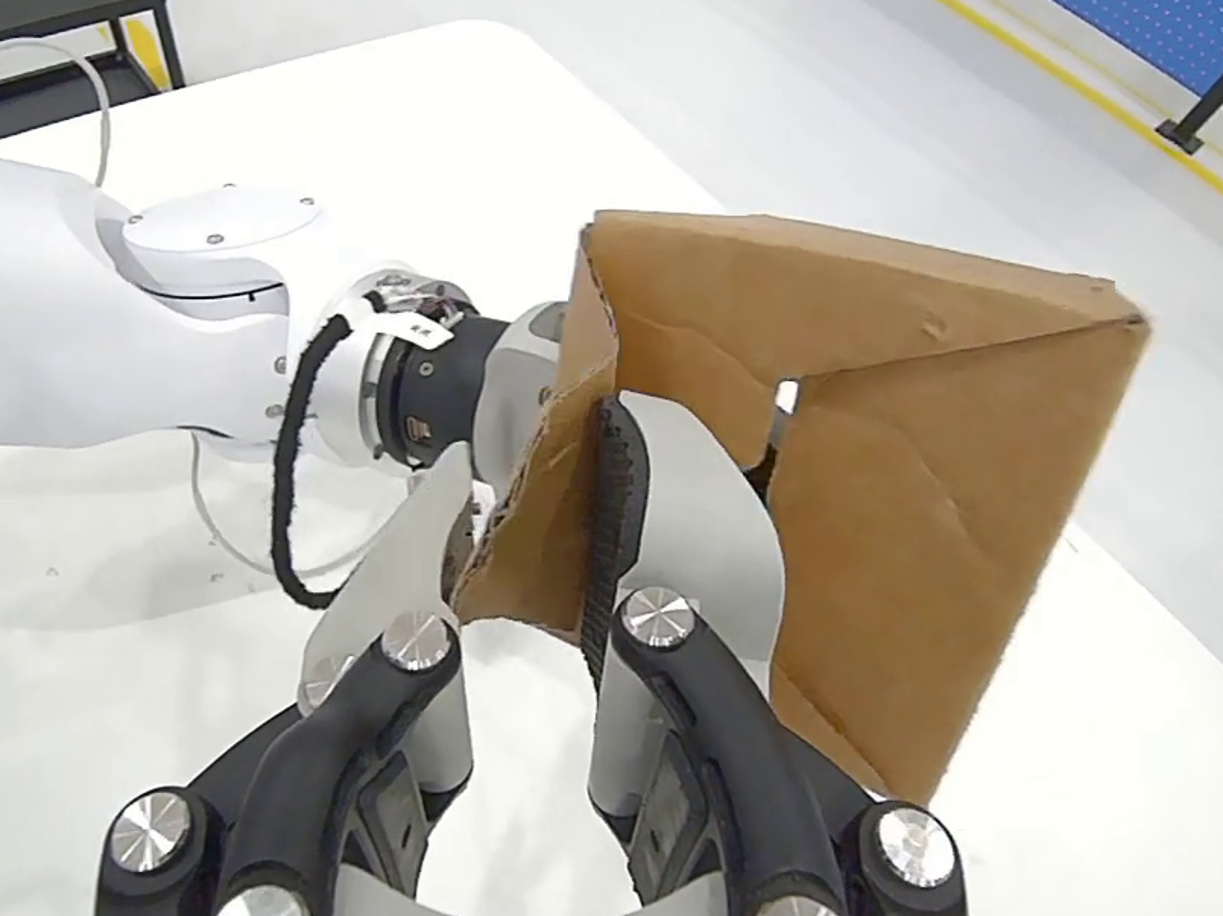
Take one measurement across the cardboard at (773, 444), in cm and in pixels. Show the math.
Actual size ≈ 8.7 cm
Edges: (562, 357), (1046, 558)
Size in pixels = √((1046 − 562)² + (558 − 357)²) = 524 px
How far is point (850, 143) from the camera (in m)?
1.83
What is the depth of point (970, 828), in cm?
34.3
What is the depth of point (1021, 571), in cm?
11.1
